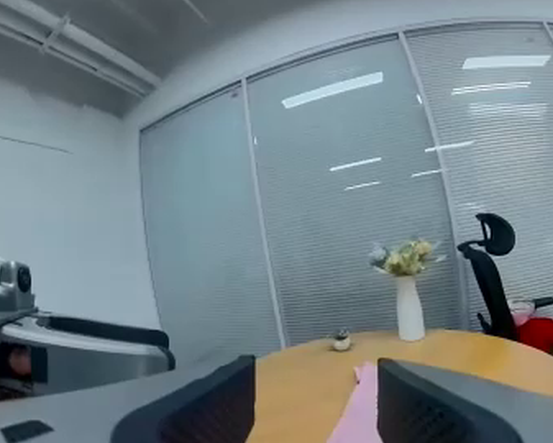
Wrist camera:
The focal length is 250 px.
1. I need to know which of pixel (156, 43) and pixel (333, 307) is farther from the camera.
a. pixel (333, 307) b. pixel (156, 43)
b
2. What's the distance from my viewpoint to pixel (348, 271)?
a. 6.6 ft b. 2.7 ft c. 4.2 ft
c
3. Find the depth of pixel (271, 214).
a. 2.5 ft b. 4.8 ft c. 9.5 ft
b
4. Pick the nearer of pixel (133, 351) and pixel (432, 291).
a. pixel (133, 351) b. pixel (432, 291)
a
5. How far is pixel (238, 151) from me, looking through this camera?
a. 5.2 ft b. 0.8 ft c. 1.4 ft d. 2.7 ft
a
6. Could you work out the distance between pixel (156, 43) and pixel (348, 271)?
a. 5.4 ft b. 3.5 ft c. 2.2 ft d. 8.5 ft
d
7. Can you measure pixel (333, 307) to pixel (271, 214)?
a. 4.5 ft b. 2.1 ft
b
